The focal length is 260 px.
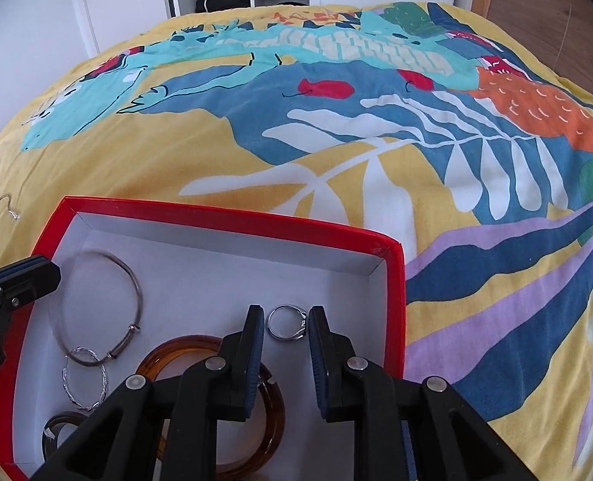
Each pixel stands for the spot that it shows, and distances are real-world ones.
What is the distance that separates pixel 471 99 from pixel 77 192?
47.7 centimetres

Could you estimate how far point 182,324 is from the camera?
12.2cm

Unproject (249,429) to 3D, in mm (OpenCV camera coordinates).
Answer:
(-21, 87, 96)

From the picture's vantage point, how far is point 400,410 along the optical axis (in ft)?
0.206

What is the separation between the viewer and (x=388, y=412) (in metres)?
0.055

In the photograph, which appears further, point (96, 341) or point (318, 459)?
point (96, 341)

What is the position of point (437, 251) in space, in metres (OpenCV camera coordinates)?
(0.081, 0.006, 0.136)

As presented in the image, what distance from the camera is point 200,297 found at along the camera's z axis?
0.130 meters

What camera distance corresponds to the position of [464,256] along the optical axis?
0.135m

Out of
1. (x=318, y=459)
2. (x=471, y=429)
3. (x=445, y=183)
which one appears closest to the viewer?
(x=471, y=429)

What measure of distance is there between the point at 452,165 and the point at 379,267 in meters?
0.132

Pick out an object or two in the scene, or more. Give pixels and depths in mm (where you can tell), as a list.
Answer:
- red box (394,297): 99 mm
- thin silver bangle (137,292)
- silver ring (286,322)
- amber bangle (275,415)
- twisted silver hoop (66,386)

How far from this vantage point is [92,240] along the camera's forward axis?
5.76 inches

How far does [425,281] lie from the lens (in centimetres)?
13.1

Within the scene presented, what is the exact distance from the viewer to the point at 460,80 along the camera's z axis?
0.301 meters

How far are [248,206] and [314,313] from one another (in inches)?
2.97

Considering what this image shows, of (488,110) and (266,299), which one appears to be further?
(488,110)

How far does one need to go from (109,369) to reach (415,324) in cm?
16.9
